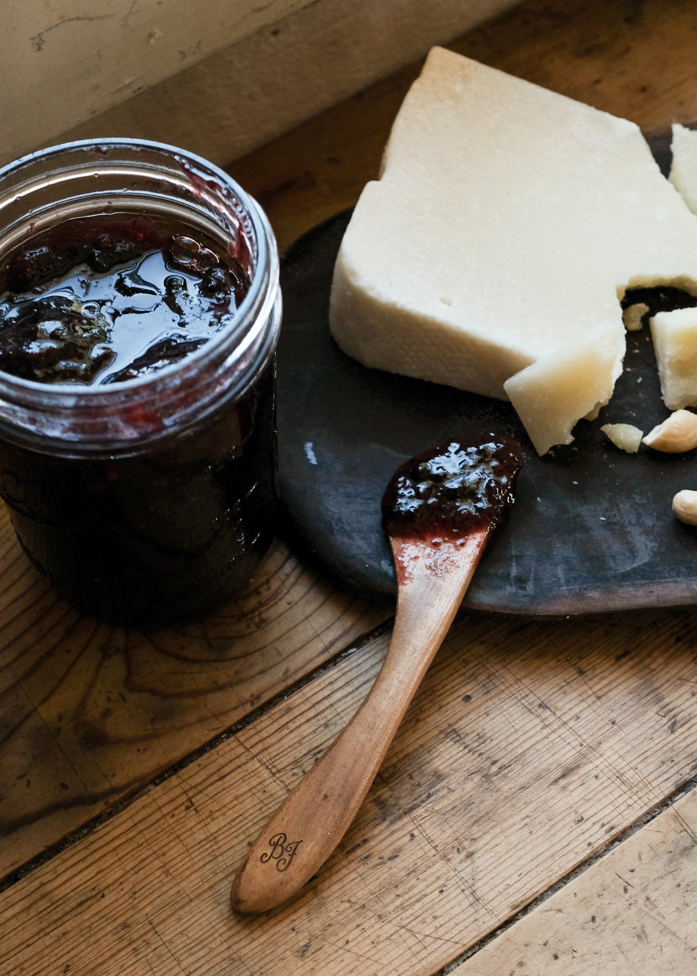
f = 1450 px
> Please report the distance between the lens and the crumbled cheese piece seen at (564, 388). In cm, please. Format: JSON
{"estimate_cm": 40.5}
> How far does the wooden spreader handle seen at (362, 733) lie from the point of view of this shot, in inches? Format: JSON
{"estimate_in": 14.3}
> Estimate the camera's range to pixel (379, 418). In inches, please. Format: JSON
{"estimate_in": 16.6}
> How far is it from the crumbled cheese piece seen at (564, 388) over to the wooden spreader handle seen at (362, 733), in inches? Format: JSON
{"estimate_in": 4.5}
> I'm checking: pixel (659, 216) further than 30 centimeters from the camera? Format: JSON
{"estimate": true}
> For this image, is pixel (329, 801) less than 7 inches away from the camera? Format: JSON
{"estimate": false}
